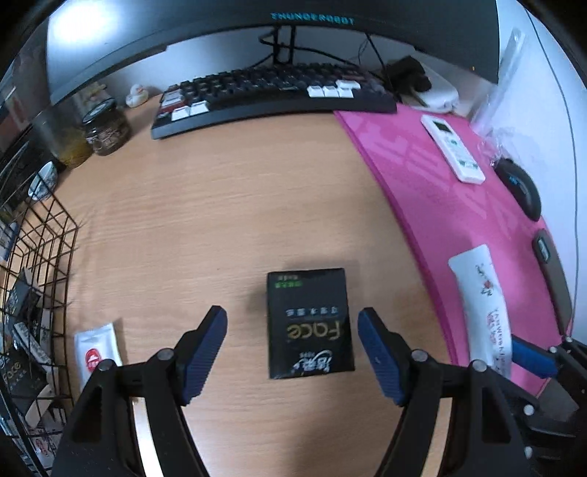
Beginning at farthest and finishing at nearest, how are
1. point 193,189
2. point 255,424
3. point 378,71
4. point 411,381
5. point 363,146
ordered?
point 378,71, point 363,146, point 193,189, point 255,424, point 411,381

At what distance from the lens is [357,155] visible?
0.21 metres

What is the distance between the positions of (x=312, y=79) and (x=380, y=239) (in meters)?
0.22

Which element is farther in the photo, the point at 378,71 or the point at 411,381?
the point at 378,71

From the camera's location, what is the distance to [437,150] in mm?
219

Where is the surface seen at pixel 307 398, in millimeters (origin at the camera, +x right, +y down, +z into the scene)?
(10, 91, 117)

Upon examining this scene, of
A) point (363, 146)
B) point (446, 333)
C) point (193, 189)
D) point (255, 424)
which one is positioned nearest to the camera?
point (255, 424)

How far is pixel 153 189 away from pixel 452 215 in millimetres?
291

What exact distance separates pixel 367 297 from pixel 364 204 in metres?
0.08

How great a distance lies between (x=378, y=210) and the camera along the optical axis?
0.583 feet

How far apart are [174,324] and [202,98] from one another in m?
0.25

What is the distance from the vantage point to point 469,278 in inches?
4.08

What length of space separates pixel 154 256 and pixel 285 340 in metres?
0.12

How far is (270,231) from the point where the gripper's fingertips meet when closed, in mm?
62

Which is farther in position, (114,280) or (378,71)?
(378,71)

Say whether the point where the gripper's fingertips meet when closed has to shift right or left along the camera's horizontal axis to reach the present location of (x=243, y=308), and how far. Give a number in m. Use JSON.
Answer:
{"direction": "left", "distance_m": 0.030}

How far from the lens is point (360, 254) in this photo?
0.524ft

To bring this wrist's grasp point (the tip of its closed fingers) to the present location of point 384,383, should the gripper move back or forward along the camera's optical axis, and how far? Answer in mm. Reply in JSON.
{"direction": "back", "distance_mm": 56}

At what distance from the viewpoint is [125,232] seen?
0.16 metres

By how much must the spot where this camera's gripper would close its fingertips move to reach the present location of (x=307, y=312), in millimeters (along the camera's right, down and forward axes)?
(9, -1, -11)

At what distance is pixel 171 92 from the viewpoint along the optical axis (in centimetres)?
22.3

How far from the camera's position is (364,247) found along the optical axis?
0.16 m

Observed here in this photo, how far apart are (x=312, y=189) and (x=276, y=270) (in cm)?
7.7

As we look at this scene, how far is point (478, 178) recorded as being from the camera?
18.3cm

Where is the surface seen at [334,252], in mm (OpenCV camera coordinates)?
(31, 1, 160)

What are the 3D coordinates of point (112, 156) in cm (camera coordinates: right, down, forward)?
(-23.7, -12.5, 21.0)
